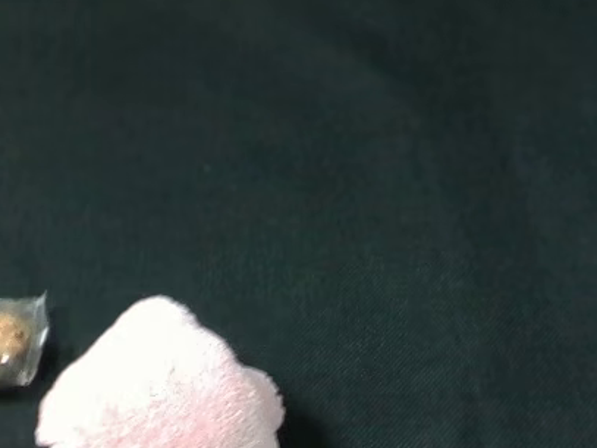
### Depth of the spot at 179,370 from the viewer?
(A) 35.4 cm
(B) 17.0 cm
(A)

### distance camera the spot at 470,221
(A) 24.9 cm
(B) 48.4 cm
(B)

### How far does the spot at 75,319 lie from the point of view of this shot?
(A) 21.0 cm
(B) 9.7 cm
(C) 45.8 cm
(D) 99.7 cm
(C)

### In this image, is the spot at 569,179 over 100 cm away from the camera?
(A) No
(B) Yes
(A)

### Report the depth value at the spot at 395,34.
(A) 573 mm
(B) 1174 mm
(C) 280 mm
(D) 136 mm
(A)

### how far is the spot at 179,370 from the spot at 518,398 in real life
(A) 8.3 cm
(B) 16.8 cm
(B)

